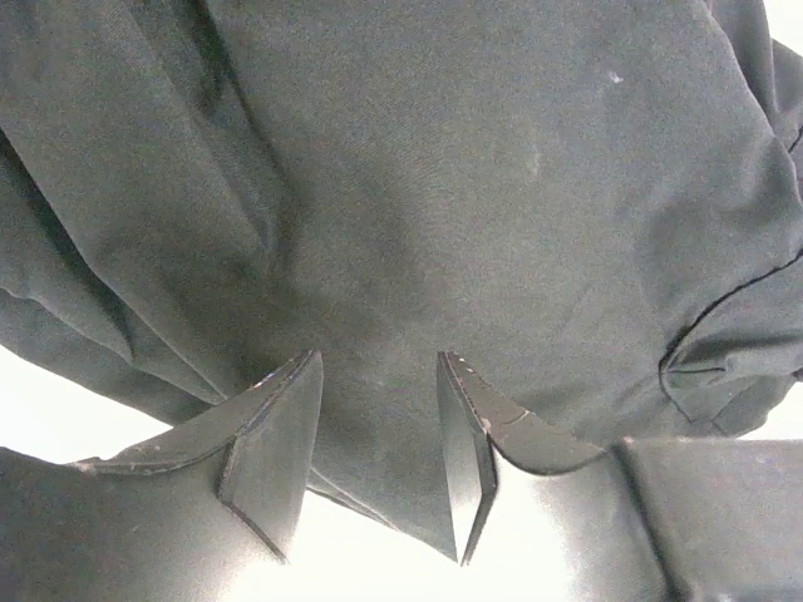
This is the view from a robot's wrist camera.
(1) In which direction and by how much should the end effector translate sideways to align with the cloth @ (477, 188)?
Options: 3.3 centimetres right | 3.3 centimetres left
Solution: 3.3 centimetres right
(2) What's the forward offset of the cloth @ (477, 188) from the fingertips along the tool axis?
Options: 9.5 centimetres | 4.5 centimetres | 3.1 centimetres | 6.5 centimetres
Solution: 6.5 centimetres
